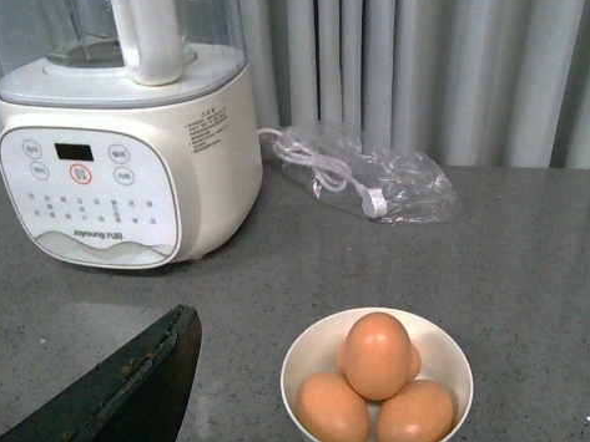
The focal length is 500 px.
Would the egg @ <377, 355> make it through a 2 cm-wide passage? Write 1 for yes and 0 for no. 0
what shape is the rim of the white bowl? round
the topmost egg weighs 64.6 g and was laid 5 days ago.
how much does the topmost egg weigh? the topmost egg weighs 64.6 g.
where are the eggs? the eggs are in the white bowl.
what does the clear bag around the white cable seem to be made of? thin plastic
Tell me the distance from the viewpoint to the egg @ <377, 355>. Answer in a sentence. The egg @ <377, 355> appears at a camera distance of 29.2 cm.
